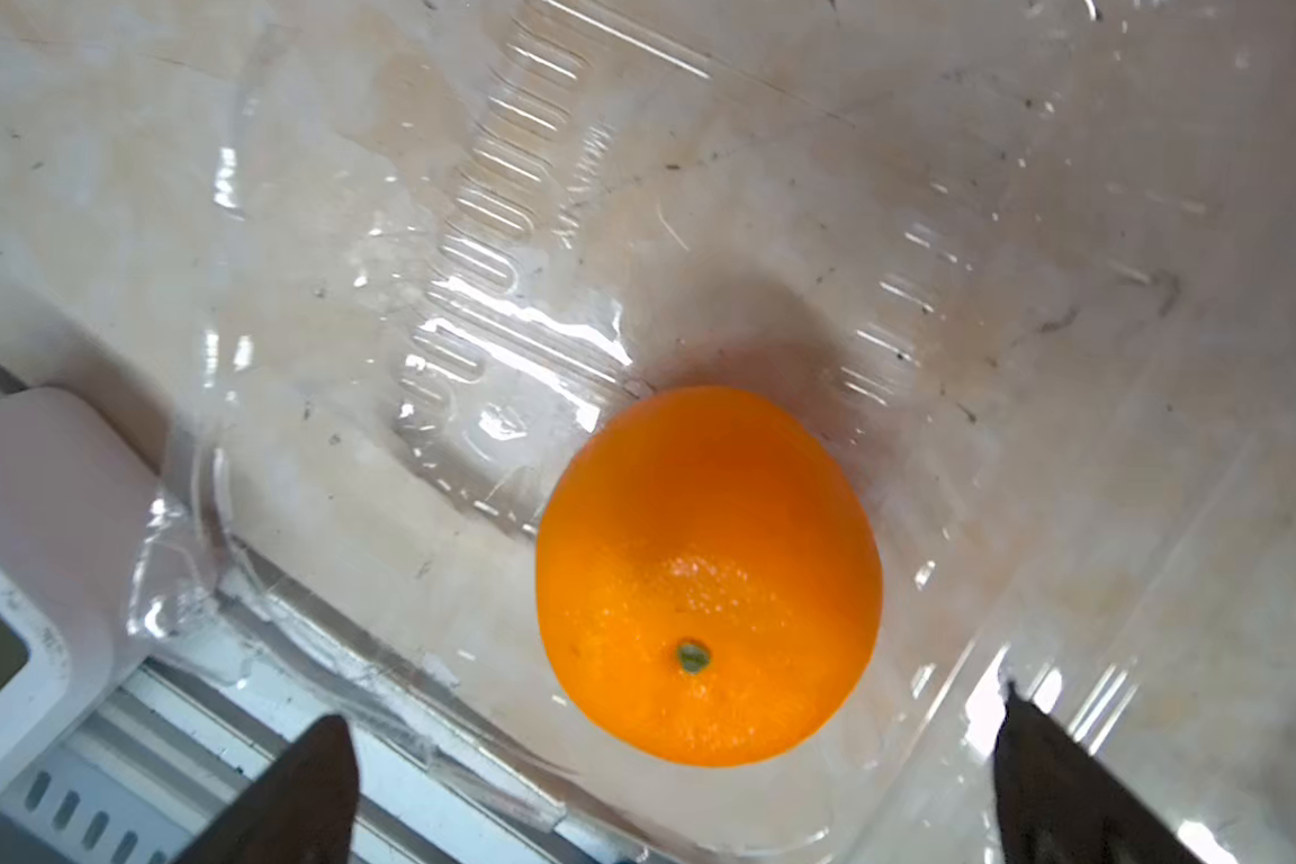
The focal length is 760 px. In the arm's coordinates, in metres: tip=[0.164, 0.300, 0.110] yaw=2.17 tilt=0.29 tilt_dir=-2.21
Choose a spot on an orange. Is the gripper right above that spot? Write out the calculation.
Orange: pixel (708, 547)
Where the gripper would land: (695, 563)
Offset right in the image ≈ 0.002 m
Offset up in the image ≈ 0.003 m
Image right, in the arm's axes = (cos(yaw), sin(yaw)) = (cos(2.17), sin(2.17)) = (-0.564, 0.826)
Image up, in the arm's axes = (-sin(yaw), cos(yaw)) = (-0.826, -0.564)
Move = offset right * image right + offset up * image up = 0.002 * (-0.564, 0.826) + 0.003 * (-0.826, -0.564) = (-0.004, 0.000) m
New position = tip + move = (0.164, 0.300) + (-0.004, 0.000) = (0.160, 0.300) m
Length of the move = sqrt((-0.004)^2 + 0.000^2) = 0.004 m
Lined up (within 0.02 m)? 0.004 < 0.02, so yes
